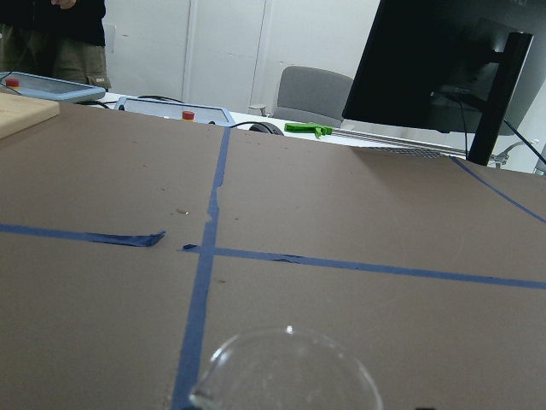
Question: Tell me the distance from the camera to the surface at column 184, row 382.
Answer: approximately 18.0 cm

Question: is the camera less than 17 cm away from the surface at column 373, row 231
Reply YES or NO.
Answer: NO

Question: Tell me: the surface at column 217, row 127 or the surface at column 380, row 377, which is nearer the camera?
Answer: the surface at column 380, row 377

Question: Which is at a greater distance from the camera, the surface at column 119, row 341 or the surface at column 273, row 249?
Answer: the surface at column 273, row 249

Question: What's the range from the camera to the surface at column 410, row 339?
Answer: approximately 23.6 cm

